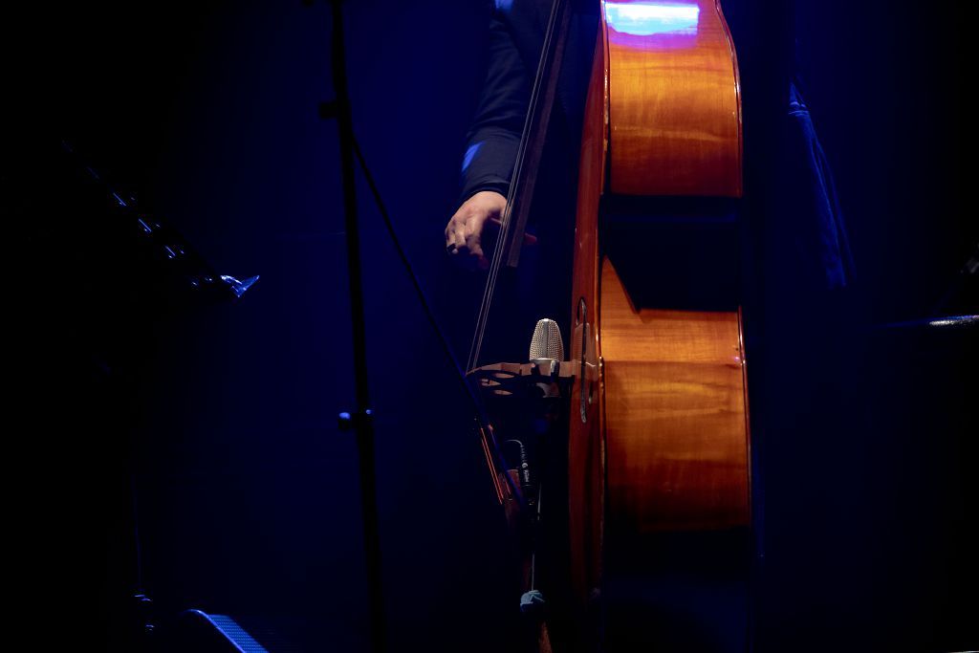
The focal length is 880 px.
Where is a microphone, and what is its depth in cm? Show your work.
Location: (546, 347)
Edges: (545, 317), (548, 395)
Size in pixels = sqrt((548 - 545)**2 + (395 - 317)**2) = 78 px
Real size ~ 11.8 cm
Depth = focal length * real size / size in pixels = 880 * 11.8 / 78 = 133.1 cm
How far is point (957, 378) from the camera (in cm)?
176.5
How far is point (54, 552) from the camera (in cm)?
180.6
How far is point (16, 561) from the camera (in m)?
1.791
